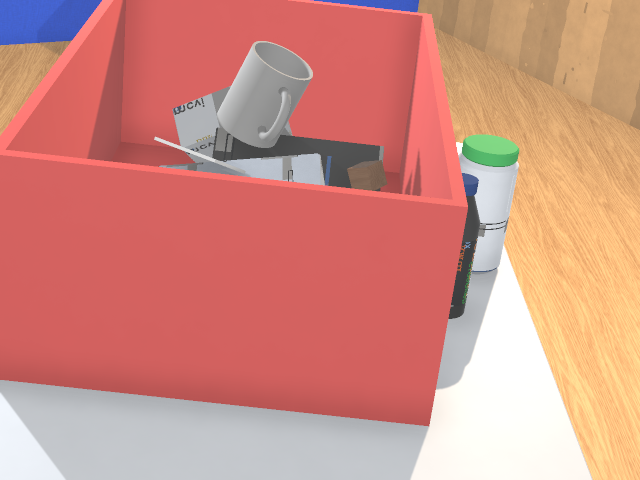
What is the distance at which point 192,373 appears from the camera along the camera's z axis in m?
1.085

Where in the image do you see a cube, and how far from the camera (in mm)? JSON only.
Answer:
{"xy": [367, 175], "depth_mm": 1378}

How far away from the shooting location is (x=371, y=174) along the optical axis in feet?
4.530

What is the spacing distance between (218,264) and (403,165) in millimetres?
583

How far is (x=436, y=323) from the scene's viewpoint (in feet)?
3.460

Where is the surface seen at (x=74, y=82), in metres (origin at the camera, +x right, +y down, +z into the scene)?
(-0.257, -0.165, 1.267)

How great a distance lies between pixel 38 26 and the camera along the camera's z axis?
4656mm

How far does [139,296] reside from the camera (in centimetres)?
105.2

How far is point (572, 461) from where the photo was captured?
1.076 metres

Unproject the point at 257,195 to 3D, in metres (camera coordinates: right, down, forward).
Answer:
(-0.052, -0.037, 1.007)

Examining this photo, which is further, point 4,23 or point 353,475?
point 4,23

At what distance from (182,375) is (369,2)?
177.47 inches

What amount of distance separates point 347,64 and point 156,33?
249 mm

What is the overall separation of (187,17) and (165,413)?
2.111 ft

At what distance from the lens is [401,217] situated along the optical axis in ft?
3.319

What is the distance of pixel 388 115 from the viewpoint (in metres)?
1.594

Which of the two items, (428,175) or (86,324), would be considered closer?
(86,324)

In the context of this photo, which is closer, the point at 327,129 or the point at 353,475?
the point at 353,475
